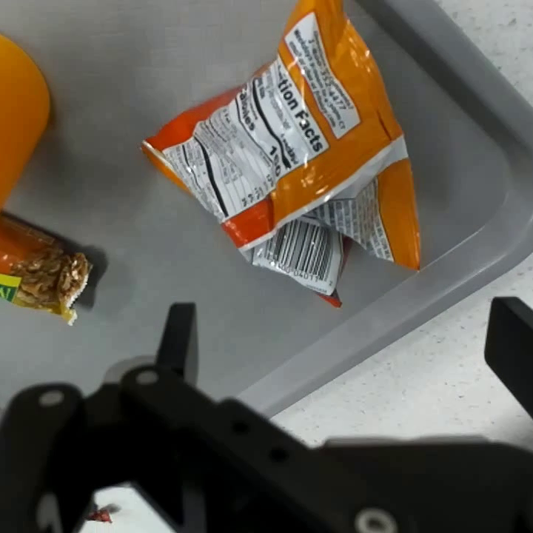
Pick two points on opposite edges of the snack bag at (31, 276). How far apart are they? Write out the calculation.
Physical size ≈ 4.1 cm
Opposite edges: (19, 305), (50, 235)
Apparent size = sqrt((50 - 19)^2 + (305 - 235)^2) = 77 px
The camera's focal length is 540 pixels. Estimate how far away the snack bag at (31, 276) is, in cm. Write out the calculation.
Depth = focal length * physical size / apparent size = 540 * 4.1 / 77 = 28.8 cm
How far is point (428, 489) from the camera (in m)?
0.09
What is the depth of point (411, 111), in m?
0.24
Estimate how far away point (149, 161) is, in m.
0.27
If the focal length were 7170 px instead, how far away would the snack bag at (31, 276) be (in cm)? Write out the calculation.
Depth = focal length * physical size / apparent size = 7170 * 4.1 / 77 = 381.8 cm
